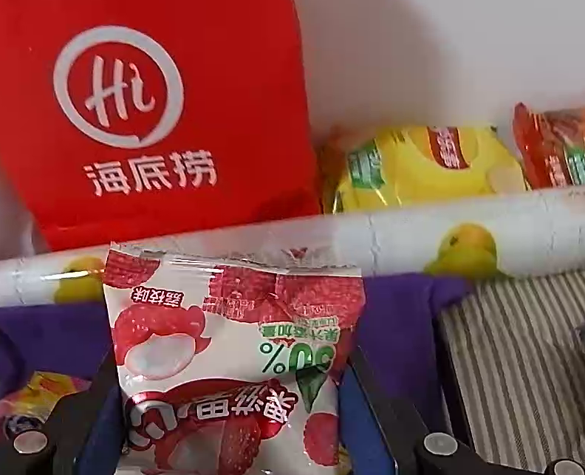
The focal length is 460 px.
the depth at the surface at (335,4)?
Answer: approximately 328 mm
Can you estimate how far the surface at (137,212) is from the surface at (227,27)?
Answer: approximately 152 mm
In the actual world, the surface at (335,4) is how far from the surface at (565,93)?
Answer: approximately 244 mm
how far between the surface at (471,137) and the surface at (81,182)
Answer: approximately 307 mm
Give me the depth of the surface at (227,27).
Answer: approximately 231 mm
